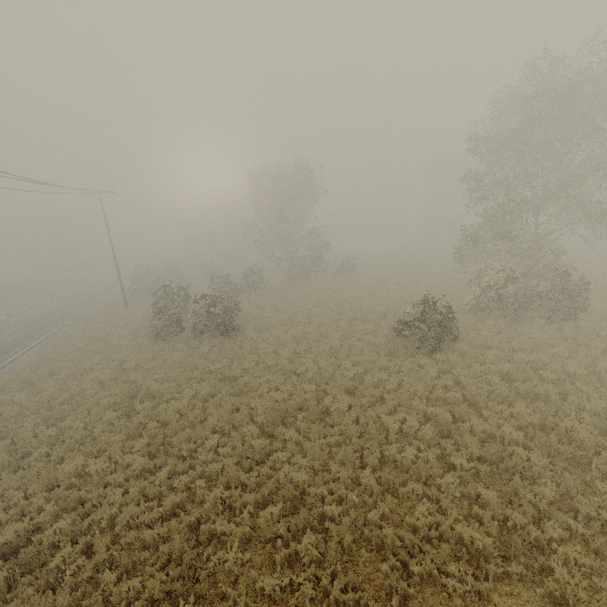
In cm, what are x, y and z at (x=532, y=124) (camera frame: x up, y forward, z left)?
(1035, 1758, -1327)

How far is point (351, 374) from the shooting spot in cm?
1318

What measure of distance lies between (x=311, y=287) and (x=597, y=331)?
67.3 ft

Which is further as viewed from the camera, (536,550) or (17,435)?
(17,435)

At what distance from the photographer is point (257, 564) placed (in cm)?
673

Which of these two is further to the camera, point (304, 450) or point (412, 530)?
point (304, 450)

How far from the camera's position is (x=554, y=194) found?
18.9 m

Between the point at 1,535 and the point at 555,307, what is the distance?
24282 mm

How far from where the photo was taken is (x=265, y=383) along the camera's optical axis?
1380cm

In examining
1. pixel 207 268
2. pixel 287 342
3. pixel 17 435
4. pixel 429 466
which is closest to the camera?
pixel 429 466

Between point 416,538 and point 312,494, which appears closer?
point 416,538

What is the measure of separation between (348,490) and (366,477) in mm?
606

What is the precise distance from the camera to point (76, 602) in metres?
6.39

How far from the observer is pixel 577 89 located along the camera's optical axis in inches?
646

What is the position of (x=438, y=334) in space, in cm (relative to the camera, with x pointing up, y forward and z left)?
(-149, 1470, -655)

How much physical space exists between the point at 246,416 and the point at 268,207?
2622 cm

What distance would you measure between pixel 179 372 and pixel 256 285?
18.4 m

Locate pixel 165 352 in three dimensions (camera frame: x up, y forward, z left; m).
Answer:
(-3.02, 18.75, 8.53)

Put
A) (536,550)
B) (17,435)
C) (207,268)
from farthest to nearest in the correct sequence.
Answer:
(207,268)
(17,435)
(536,550)

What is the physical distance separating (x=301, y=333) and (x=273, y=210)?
19.6 m

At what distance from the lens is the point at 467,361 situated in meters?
13.4

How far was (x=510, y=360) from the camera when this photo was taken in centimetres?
1309

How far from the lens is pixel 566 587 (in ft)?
18.7
